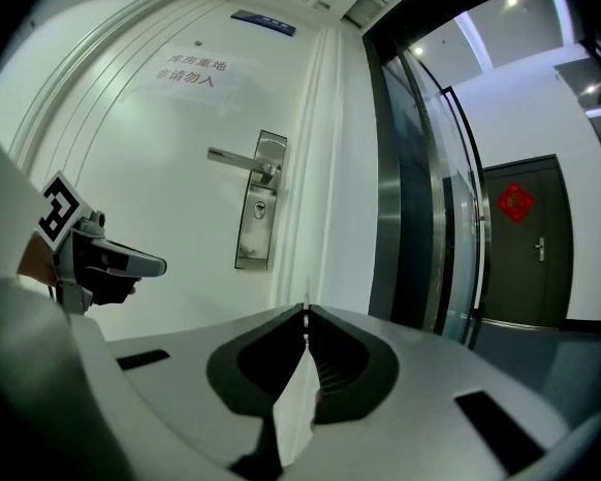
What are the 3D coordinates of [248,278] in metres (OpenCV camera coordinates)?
(-0.113, 0.082, 0.326)

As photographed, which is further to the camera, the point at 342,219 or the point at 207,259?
the point at 342,219

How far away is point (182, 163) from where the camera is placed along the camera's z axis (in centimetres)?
26.3

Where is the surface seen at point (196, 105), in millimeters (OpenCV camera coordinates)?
(-247, -310, 254)

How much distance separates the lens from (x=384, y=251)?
40.4 centimetres

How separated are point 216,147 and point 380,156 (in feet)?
1.552

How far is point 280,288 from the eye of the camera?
0.329 meters

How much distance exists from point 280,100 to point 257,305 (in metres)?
0.528

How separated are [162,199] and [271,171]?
0.230 meters

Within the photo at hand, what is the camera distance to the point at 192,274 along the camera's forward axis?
0.924 feet

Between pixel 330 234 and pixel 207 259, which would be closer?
pixel 207 259

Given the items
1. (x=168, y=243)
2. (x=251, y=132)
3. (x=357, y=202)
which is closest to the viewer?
(x=168, y=243)

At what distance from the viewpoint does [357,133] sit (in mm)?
404

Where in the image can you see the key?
(306, 295)

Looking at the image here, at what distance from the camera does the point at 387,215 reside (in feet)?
1.326

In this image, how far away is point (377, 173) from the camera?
0.437m

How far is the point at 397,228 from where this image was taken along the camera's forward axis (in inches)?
14.86

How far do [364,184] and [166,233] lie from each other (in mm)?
499
